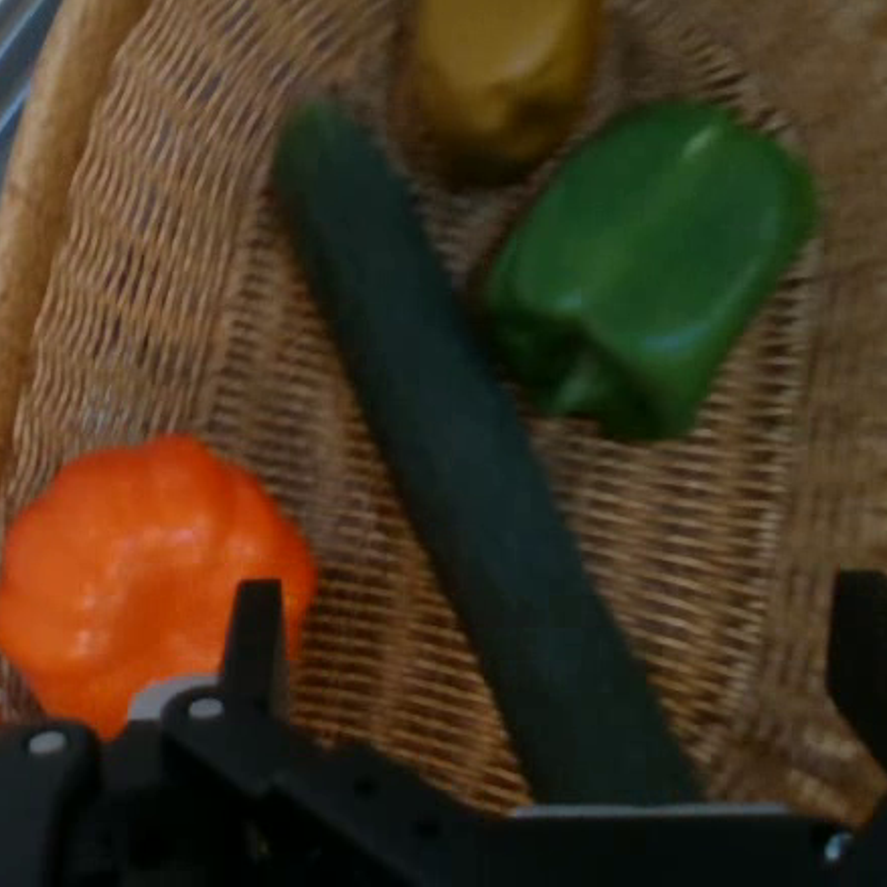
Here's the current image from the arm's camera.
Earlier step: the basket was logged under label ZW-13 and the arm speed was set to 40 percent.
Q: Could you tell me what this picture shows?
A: A black gripper is poised over a woven basket holding a long dark green vegetable, a green pepper, a ribbed orange vegetable and a yellow item.
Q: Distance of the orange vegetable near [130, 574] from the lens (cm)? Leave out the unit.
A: 29
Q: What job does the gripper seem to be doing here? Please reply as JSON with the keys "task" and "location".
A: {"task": "handling vegetables", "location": "wicker basket"}
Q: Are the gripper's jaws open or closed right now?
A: The gripper's jaws are open.
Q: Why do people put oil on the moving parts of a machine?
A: Oil reduces friction so the parts move smoothly and wear out more slowly.
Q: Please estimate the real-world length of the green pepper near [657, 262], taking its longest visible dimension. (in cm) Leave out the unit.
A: 9
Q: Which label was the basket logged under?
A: Label ZW-13
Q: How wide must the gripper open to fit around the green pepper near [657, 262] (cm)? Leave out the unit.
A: 6
